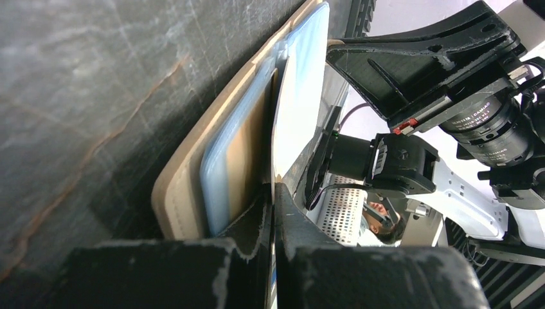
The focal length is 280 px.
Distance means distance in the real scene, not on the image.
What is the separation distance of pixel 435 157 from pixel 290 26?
33.9 centimetres

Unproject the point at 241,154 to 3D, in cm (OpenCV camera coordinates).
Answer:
(-1.2, 0.0, 9.9)

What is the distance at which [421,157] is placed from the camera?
369mm

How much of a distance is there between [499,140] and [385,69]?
0.401 feet

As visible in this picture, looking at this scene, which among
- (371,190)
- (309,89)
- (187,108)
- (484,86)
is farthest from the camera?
(371,190)

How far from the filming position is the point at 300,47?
0.14m

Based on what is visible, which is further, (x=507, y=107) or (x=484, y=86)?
(x=507, y=107)

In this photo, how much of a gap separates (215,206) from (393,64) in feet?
0.63

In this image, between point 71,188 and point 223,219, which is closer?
point 71,188

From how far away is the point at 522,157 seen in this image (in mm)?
253

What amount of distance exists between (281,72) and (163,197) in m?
0.08

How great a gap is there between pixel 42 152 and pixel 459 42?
239 millimetres

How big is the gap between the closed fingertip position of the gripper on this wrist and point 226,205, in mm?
58

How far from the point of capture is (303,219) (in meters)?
0.10

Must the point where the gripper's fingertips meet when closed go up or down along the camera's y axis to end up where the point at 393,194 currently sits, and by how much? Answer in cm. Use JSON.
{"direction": "down", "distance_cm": 3.4}

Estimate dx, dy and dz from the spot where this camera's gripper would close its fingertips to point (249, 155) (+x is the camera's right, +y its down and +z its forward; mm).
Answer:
(-9, -19, -40)

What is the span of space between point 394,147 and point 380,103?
0.16 metres

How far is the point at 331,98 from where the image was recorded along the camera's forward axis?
0.40 meters

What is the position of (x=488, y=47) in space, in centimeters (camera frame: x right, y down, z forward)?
(14.6, -7.4, 18.9)

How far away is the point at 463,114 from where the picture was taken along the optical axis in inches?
8.82

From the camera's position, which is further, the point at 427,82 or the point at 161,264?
the point at 427,82

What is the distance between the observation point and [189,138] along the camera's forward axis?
0.241 ft

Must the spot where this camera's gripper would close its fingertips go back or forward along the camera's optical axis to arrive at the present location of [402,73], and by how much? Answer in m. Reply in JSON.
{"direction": "forward", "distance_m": 0.071}

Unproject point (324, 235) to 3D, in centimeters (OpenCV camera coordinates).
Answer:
(1.4, 2.4, 8.3)

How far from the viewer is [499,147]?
0.25 m

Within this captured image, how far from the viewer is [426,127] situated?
0.23m

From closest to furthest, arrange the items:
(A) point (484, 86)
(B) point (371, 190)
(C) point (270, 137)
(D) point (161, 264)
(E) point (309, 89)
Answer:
(D) point (161, 264) → (C) point (270, 137) → (E) point (309, 89) → (A) point (484, 86) → (B) point (371, 190)
